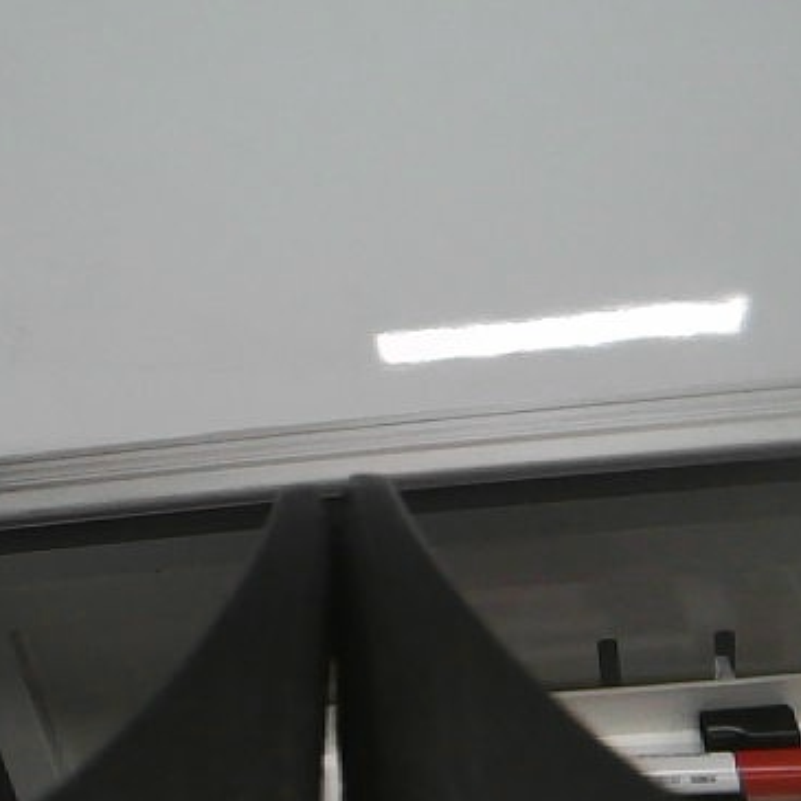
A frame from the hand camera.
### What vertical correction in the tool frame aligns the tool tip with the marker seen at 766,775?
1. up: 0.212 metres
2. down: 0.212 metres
2.

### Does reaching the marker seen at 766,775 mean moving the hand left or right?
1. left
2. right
2.

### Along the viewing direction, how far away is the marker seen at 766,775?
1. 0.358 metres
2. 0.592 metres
1.

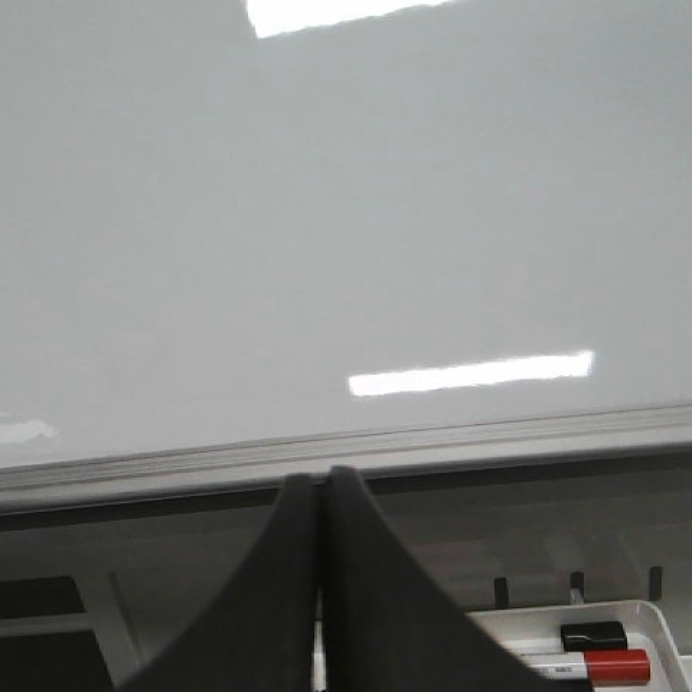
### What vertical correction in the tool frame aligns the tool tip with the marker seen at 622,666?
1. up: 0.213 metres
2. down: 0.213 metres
2.

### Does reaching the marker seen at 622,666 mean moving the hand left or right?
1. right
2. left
1.

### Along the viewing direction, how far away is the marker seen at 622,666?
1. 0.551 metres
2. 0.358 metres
2.

